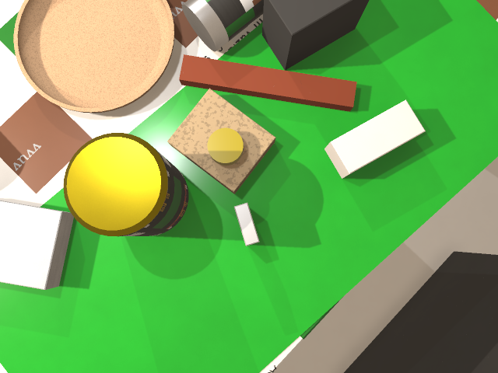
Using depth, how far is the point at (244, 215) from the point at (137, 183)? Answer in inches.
about 3.8 inches
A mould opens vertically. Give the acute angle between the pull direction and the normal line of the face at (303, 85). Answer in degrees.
about 0°
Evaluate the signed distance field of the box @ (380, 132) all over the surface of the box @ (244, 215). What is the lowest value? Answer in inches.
about 3.6 inches
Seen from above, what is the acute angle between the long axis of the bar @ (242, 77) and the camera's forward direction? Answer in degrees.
about 78°
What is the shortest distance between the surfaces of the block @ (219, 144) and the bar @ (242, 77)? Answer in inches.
about 0.2 inches
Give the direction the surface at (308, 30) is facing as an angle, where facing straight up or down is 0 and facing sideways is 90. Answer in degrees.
about 89°
